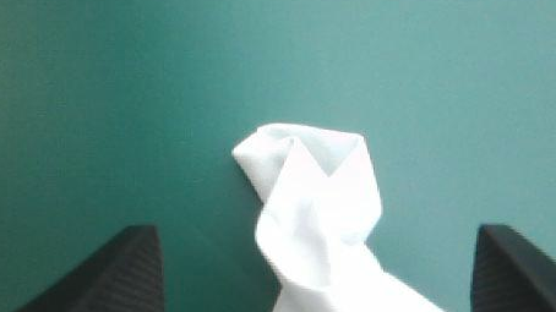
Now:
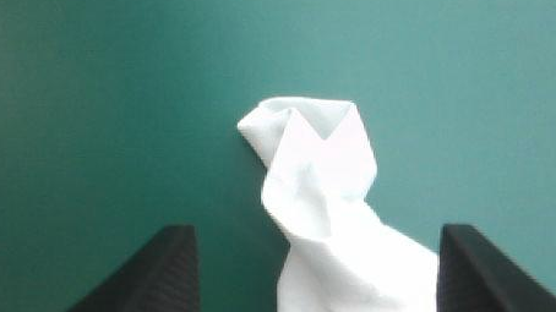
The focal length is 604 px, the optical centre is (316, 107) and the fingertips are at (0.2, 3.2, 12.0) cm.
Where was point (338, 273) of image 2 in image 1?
out of view
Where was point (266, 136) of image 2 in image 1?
[264, 166]
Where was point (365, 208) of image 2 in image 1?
[366, 253]
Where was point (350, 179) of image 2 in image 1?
[353, 220]
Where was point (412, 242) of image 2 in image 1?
[414, 293]
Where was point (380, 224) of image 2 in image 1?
[381, 272]
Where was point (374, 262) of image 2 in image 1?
out of view
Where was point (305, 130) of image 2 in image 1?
[308, 163]
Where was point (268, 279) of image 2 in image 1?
out of view
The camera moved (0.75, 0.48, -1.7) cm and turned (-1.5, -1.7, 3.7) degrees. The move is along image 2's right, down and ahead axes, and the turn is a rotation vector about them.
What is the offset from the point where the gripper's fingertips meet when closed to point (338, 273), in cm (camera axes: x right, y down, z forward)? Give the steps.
In image 1: out of view, so can't triangulate
Estimated depth ≈ 18.9 cm
Right of the camera = (x - centre x) * depth / focal length = (338 - 316) * 18.9 / 604 = 0.7 cm
Down from the camera = (y - centre y) * depth / focal length = (273 - 107) * 18.9 / 604 = 5.2 cm
Offset = (right, down, depth) - fingertips = (0.7, 5.2, 18.9) - (0.2, 3.2, 12.0) = (0.5, 2.0, 6.9) cm
Between the fingers? no
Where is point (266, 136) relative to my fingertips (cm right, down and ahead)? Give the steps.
In image 1: (264, 166)
Lens distortion: small
With the camera's turn undone = (264, 166) rotated by (1.5, 1.7, -3.7) degrees = (285, 153)
Shift in x = 285 - 266 = 19 px
Pixels from centre = 285 - 316 = -31 px
Depth = (focal length * move right - pixels from centre * move ahead) / shift = (604 * 0.75 - (-31) * (-1.7)) / 19 = (453 - 52.7) / 19 = 400.3 / 19 = 21.1 cm
Right of the camera = (x - centre x) * depth / focal length = (266 - 316) * 21.1 / 604 = -1.7 cm
Down from the camera = (y - centre y) * depth / focal length = (136 - 107) * 21.1 / 604 = 1.0 cm
Offset = (right, down, depth) - fingertips = (-1.7, 1.0, 21.1) - (0.2, 3.2, 12.0) = (-1.9, -2.2, 9.1) cm
Between the fingers? no
